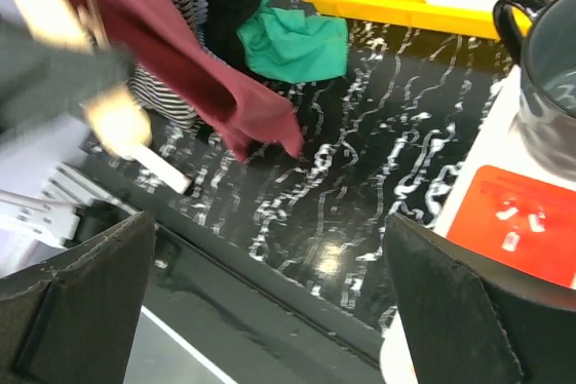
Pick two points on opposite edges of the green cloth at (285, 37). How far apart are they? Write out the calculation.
Real span ≈ 17.9 cm
Opposite edges: (251, 17), (344, 72)
Span in the image = √((344 - 251)² + (72 - 17)²) = 108 px
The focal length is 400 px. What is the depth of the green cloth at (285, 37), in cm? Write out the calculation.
Depth = focal length · real span / span in the image = 400 · 17.9 / 108 = 66.3 cm
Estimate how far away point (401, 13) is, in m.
0.583
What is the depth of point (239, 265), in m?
0.609
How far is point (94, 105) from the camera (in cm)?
19.9
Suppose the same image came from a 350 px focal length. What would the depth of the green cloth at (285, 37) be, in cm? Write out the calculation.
Depth = focal length · real span / span in the image = 350 · 17.9 / 108 = 58.0 cm
